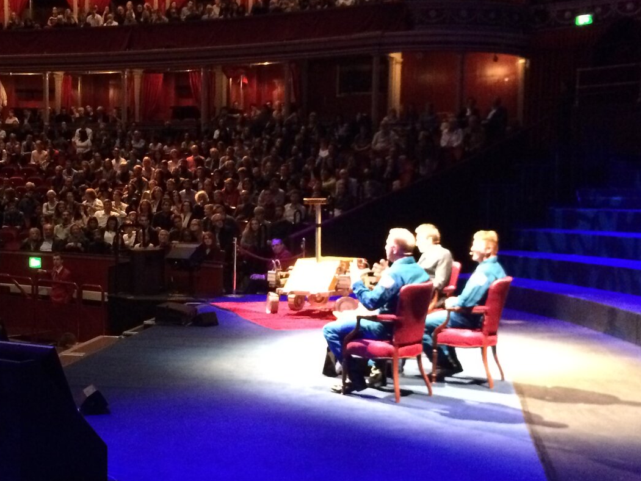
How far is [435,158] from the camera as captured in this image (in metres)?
16.2

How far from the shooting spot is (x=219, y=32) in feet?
77.7

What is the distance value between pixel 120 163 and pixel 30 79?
11.5 meters

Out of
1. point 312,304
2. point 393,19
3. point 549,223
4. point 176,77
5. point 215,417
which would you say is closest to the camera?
point 215,417

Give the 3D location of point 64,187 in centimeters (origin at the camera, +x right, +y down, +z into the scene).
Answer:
(-481, -100, 1850)

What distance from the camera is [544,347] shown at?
9.88m

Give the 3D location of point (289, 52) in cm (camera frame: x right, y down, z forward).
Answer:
(-72, -421, 2267)

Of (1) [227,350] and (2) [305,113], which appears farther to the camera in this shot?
(2) [305,113]

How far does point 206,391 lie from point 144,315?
608cm

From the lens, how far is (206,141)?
20675 mm

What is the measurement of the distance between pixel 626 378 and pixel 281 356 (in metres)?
3.04

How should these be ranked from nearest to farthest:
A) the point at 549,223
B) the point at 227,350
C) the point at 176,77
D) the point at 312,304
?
the point at 227,350 → the point at 312,304 → the point at 549,223 → the point at 176,77

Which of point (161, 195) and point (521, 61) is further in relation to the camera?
point (521, 61)

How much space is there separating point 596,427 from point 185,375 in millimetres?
3417

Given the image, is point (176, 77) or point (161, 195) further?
point (176, 77)

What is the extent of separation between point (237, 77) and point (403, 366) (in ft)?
61.2

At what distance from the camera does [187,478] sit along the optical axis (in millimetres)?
5500

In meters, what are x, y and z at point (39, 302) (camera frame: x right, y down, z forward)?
(-4.28, 0.94, 14.89)

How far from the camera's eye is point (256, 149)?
1938cm

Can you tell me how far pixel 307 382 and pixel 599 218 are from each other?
6826 millimetres

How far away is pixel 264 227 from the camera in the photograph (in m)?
15.0

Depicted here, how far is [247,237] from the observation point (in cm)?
1484

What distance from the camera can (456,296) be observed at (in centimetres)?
871
